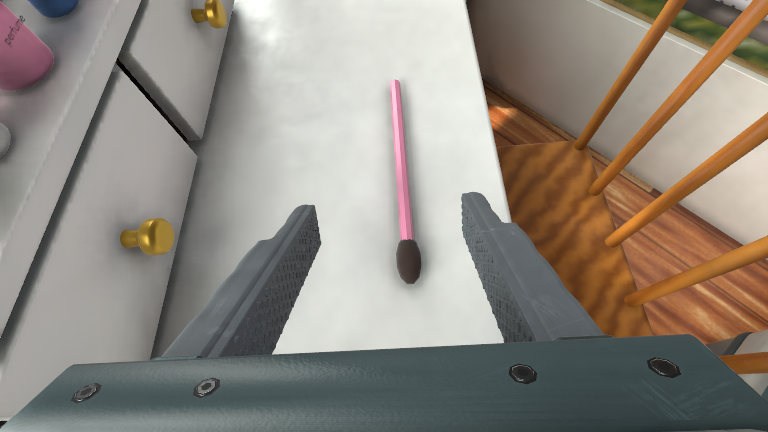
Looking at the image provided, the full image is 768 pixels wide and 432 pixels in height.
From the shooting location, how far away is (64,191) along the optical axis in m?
0.192

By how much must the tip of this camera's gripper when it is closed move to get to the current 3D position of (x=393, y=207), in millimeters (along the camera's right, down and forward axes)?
(4, -8, 67)

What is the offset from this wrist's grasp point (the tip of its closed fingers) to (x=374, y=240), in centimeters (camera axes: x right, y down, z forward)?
(-1.0, 1.5, 5.7)

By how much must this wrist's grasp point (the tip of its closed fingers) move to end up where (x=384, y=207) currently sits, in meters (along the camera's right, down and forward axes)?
(-0.003, -0.008, 0.068)

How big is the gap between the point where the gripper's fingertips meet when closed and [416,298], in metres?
0.065

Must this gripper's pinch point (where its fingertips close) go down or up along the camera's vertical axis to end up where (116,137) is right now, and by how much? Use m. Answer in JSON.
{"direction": "up", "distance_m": 0.048}

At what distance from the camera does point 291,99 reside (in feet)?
1.095

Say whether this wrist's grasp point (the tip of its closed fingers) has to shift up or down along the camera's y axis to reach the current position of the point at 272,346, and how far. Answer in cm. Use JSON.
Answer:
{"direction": "down", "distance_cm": 4.3}

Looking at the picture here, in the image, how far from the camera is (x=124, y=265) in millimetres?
222

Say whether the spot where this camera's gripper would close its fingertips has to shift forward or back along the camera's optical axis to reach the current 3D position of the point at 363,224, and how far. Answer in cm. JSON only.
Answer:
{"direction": "forward", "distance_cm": 6.3}

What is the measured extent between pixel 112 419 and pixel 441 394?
2.28 inches

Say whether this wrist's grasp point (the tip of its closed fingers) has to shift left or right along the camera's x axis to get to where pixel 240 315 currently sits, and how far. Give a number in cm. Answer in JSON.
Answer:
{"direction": "left", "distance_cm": 4.6}

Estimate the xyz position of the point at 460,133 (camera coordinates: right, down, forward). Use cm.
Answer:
(6.0, -6.5, 30.0)

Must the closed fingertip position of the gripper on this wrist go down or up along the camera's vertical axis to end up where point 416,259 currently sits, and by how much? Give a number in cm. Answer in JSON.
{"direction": "down", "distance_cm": 2.6}

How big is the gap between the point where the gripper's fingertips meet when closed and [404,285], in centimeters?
6.0

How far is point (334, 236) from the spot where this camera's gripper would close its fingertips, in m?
0.073

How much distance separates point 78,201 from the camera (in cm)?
19.4

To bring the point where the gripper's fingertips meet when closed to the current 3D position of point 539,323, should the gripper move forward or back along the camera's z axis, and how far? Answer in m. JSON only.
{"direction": "back", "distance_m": 0.111}

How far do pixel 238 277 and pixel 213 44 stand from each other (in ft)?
0.975

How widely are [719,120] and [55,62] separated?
114.2 centimetres
